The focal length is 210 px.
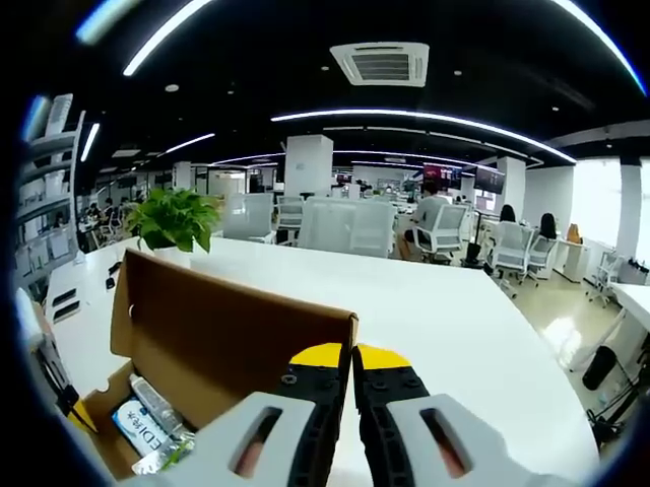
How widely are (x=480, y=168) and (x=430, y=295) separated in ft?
9.695

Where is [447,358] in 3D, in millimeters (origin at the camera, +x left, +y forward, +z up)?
(-214, 349, -223)

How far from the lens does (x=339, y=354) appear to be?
3.67 inches

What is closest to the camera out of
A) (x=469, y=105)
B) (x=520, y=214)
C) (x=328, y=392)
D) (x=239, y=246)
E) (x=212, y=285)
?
(x=328, y=392)

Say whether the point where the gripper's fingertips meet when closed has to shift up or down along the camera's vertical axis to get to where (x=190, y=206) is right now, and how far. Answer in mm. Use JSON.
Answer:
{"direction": "up", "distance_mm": 190}

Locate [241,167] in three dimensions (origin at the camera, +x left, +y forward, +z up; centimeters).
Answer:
(234.1, 436.7, 187.6)

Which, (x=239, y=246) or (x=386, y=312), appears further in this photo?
(x=239, y=246)

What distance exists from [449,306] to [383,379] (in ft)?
1.874

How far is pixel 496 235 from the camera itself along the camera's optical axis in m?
1.956

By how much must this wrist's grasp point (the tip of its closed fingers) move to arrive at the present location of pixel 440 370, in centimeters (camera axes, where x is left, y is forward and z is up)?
(-17.4, 19.2, -17.5)

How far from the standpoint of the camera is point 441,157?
4.679 m

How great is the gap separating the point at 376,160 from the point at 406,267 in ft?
14.535

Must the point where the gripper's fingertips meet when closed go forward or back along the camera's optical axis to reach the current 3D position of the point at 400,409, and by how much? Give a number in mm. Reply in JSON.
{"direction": "back", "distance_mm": 73}

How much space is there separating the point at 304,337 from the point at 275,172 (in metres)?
5.106

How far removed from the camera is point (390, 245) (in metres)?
1.018

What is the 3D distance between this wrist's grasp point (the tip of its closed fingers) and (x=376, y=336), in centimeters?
34.1

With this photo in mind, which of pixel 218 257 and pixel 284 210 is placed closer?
pixel 218 257

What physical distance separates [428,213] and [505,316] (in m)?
2.127

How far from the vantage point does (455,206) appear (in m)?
2.073

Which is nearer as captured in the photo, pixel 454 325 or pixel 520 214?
pixel 454 325

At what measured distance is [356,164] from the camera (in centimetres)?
475.6

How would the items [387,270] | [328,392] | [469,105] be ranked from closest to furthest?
[328,392] < [387,270] < [469,105]

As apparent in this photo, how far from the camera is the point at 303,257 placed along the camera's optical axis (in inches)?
36.15

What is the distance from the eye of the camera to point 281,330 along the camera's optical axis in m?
0.138

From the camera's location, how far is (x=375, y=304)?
0.565 m

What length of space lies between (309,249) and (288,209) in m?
2.304

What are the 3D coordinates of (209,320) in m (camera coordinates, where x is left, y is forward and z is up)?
(0.118, 0.157, -0.065)
